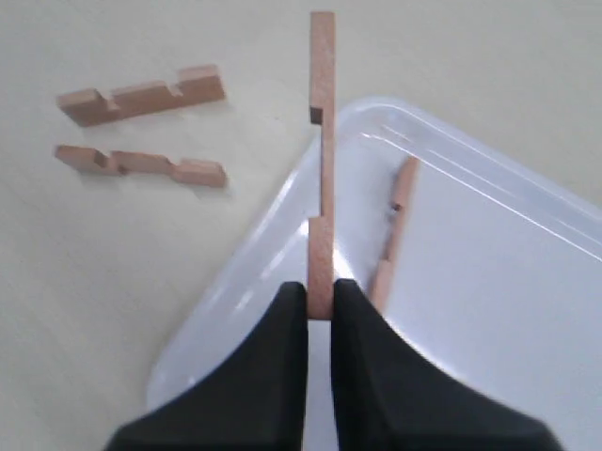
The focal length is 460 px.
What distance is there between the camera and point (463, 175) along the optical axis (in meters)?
0.239

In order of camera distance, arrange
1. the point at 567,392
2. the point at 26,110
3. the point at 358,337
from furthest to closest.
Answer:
1. the point at 26,110
2. the point at 567,392
3. the point at 358,337

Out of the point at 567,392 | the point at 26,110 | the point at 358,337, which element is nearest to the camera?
the point at 358,337

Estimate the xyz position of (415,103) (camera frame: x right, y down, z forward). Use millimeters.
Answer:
(62, -55, 248)

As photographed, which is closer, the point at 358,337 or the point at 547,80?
the point at 358,337

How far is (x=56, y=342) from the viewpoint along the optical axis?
8.62 inches

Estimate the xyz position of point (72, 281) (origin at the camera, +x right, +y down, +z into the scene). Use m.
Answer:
(-0.109, 0.036, 0.225)

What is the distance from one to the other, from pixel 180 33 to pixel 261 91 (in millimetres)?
56

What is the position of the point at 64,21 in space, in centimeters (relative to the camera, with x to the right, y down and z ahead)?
(-12.9, -10.2, 25.5)

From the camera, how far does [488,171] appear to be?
0.781 ft

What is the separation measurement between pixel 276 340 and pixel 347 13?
0.221 metres

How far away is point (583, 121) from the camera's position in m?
0.248

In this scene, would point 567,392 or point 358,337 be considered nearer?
point 358,337

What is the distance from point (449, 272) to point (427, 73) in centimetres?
10.7

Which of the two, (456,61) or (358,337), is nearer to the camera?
(358,337)

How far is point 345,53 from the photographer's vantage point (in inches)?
9.99

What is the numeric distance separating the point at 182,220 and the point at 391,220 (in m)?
0.105

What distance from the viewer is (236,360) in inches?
3.11

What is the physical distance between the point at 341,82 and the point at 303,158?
0.050 m

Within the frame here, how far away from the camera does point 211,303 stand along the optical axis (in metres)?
0.222

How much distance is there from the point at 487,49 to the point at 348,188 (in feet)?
0.366

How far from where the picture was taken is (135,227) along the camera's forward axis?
23.1 centimetres

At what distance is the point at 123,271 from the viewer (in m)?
0.227
